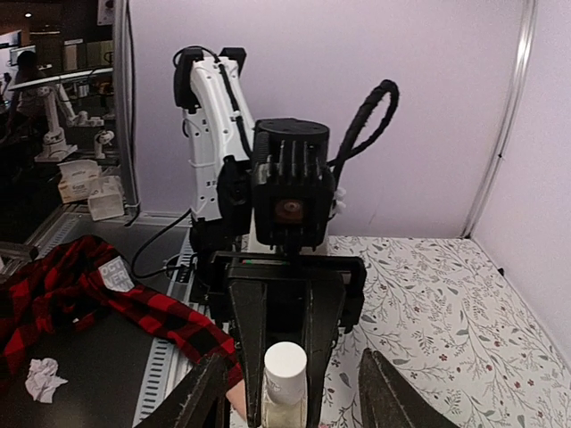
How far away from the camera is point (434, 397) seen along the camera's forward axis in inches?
15.68

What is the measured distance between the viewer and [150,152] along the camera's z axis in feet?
2.295

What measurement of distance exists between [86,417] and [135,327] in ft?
0.620

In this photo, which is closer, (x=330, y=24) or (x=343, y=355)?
(x=343, y=355)

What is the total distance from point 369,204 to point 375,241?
4.30 inches

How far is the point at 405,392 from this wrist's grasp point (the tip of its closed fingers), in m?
0.041

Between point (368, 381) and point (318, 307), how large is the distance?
69mm

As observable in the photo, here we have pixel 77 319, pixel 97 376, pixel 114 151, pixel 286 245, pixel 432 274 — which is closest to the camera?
pixel 286 245

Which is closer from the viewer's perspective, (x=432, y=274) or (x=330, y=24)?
(x=330, y=24)

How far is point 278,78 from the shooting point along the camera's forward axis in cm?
63.9

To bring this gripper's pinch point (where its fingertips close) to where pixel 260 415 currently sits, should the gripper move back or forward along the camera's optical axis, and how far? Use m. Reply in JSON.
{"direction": "forward", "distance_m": 0.025}

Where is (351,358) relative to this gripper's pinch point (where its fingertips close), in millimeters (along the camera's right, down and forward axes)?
(109, 196, 374)

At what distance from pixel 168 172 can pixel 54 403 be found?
22.96 inches

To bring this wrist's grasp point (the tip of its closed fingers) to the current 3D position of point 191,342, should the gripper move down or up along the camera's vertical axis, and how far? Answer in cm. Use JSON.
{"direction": "down", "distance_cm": 14.3}

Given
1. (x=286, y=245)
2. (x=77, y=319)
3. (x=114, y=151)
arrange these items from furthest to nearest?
(x=114, y=151) > (x=77, y=319) > (x=286, y=245)

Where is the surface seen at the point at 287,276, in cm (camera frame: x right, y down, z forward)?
(0.1, 3.7, 17.1)

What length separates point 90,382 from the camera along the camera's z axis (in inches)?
13.85

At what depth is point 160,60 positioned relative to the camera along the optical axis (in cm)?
58.8

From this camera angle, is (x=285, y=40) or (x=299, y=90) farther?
(x=299, y=90)

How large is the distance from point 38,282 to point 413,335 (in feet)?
2.347

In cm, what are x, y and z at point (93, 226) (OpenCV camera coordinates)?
(-51.8, 3.7, 70.2)

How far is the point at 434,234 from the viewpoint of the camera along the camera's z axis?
35.80 inches

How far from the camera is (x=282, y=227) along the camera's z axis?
0.475 ft

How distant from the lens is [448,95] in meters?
0.676

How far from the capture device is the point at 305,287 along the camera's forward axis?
17.1cm

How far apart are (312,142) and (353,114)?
53.3cm

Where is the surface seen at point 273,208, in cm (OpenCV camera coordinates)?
(-0.6, -0.2, 13.3)
